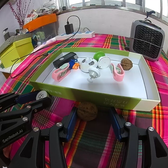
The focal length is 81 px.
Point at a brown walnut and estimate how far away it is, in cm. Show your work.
Location: (87, 112)
Edge pixels: (76, 112), (97, 110)
Span in pixels = sqrt((97 - 76)^2 + (112 - 110)^2) = 21 px
Real span: about 3.0 cm
Depth = focal length * real span / span in pixels = 81 * 3.0 / 21 = 11.6 cm
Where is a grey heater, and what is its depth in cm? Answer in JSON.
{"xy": [147, 39], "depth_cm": 17.1}
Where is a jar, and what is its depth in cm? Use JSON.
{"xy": [41, 96], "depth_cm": 12.8}
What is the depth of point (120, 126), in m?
0.07
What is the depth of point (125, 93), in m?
0.14
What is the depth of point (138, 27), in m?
0.16
